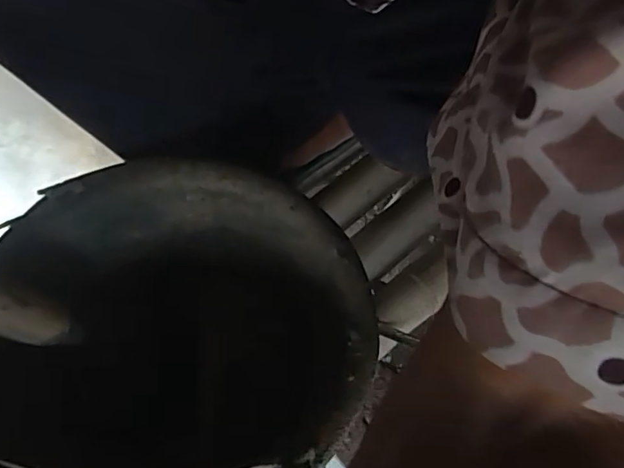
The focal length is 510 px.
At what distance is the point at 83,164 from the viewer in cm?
174.4

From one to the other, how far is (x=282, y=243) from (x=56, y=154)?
1513 mm

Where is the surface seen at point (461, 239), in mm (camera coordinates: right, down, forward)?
(39, 2, 128)

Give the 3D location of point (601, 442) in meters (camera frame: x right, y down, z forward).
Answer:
(0.064, 0.046, 0.102)

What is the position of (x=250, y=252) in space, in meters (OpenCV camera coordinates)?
(-0.048, 0.016, 0.434)

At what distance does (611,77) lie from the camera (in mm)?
91

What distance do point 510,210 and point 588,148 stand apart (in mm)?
21

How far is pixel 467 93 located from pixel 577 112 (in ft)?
0.298

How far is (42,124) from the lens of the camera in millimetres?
1603

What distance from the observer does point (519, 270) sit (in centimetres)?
10.7

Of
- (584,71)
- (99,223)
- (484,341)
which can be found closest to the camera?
(584,71)

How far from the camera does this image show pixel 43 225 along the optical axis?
1.267 ft

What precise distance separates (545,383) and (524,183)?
0.149 feet

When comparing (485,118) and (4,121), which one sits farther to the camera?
(4,121)

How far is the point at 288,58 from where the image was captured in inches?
14.26

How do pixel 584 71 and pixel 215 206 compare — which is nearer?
pixel 584 71

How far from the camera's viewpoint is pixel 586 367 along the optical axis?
10.0 cm

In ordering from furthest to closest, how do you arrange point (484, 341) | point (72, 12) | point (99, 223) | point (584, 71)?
point (99, 223)
point (72, 12)
point (484, 341)
point (584, 71)

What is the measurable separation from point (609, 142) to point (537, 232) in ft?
0.075

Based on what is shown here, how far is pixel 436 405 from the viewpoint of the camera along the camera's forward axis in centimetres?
13.6

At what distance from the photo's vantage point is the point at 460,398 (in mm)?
125

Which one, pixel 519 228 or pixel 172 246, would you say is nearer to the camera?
pixel 519 228
